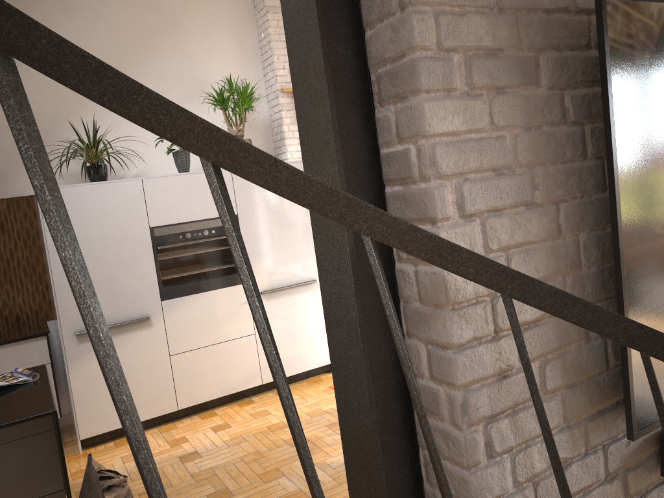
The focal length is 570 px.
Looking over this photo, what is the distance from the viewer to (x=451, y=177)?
0.97 metres

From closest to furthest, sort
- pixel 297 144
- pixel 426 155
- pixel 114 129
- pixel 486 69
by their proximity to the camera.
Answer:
1. pixel 426 155
2. pixel 486 69
3. pixel 114 129
4. pixel 297 144

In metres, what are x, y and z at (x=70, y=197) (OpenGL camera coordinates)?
(-1.95, 0.20, -4.29)

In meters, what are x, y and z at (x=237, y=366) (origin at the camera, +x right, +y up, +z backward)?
(-0.80, -1.21, -4.90)

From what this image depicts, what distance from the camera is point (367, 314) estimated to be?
1076mm

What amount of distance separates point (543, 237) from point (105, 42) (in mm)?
5028

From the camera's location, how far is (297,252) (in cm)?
518

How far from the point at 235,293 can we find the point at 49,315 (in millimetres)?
1601

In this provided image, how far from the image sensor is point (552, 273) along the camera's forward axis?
1.09m

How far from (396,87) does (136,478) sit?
366 centimetres

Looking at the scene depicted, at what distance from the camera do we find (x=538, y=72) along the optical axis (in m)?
1.08

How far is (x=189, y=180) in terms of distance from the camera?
472 cm

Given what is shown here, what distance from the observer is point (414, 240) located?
846mm

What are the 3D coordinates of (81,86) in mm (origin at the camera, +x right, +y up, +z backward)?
(-268, 148, -615)

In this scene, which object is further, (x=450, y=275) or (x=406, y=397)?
(x=406, y=397)

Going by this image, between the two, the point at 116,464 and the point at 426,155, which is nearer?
the point at 426,155

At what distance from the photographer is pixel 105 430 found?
14.4ft

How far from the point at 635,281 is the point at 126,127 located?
4.92 metres

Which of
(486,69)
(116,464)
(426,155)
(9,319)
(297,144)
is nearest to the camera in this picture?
(426,155)

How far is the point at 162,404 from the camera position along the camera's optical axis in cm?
459

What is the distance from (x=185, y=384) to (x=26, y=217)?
76.4 inches

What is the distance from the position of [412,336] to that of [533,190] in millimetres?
352
